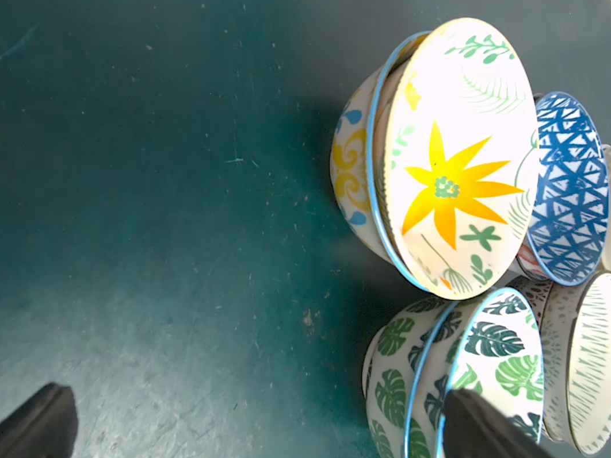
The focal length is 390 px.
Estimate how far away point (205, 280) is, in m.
0.170
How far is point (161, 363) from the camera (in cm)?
15.9
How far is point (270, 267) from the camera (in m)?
0.191
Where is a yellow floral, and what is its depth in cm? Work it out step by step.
Position in the image: (455, 183)
Endpoints: (445, 240), (476, 143)
Span in pixels = √((476 − 445)² + (240 − 143)²) = 102 px
Actual span ≈ 5.6 cm
Distance from the camera = focal length × actual span / span in pixels = 390 × 5.6 / 102 = 21.4 cm
